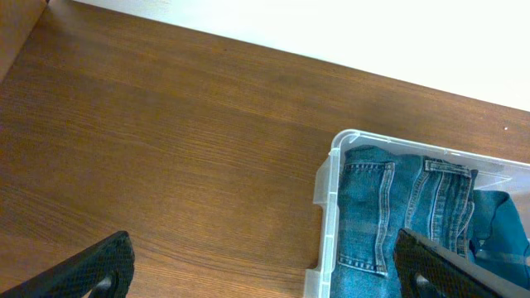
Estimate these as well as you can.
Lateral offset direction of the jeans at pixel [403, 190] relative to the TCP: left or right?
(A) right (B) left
(A) right
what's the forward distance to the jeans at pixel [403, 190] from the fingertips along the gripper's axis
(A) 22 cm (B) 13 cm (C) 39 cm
(A) 22 cm
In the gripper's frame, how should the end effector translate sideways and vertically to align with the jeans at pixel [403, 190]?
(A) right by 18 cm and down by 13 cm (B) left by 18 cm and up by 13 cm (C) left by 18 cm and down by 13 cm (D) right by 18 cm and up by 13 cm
(A) right by 18 cm and down by 13 cm
